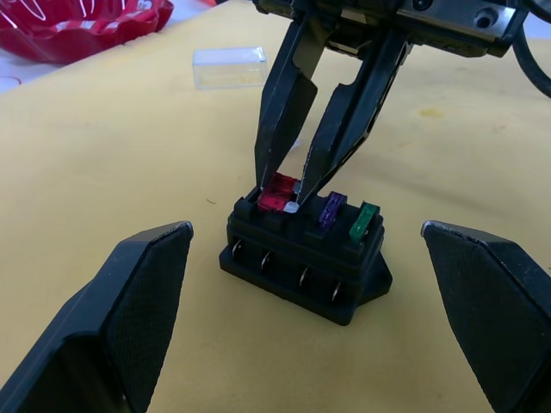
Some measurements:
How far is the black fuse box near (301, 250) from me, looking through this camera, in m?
0.136 m
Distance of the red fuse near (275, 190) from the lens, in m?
0.153 m
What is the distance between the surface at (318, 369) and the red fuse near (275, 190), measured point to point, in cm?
7.5 cm
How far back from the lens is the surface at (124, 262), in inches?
2.8 in
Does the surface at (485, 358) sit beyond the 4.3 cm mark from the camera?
Yep
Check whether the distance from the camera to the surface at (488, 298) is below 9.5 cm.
Yep
